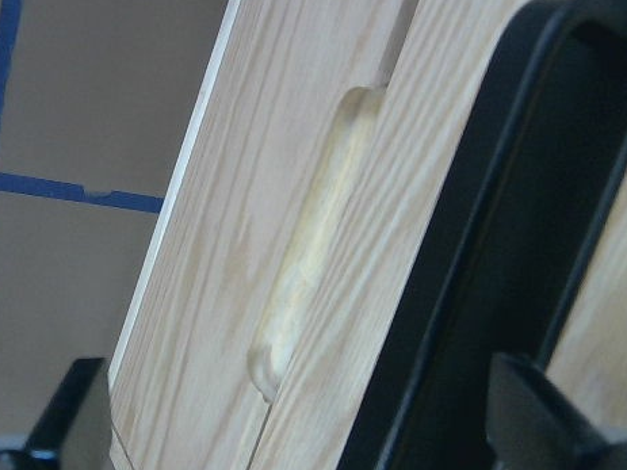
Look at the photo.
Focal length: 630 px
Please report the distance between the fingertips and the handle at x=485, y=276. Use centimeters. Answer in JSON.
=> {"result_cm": 5.1}
